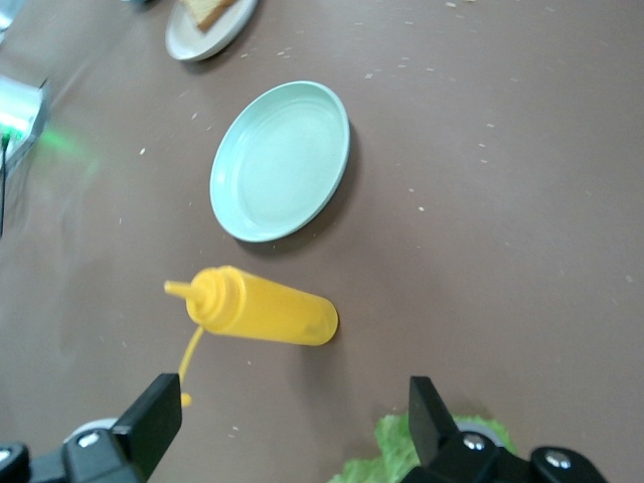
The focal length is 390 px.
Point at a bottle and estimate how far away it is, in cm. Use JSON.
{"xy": [228, 301], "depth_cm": 25.6}
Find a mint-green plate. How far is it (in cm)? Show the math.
Position in the image: (283, 153)
Endpoints: (242, 239), (319, 83)
Span in the image = sqrt((319 - 242)^2 + (239 - 83)^2) = 174 px
True span: about 19.6 cm
Depth = focal length * true span / span in the image = 390 * 19.6 / 174 = 43.9 cm
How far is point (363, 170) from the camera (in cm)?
40.6
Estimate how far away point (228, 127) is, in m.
0.549
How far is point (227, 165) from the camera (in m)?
0.505
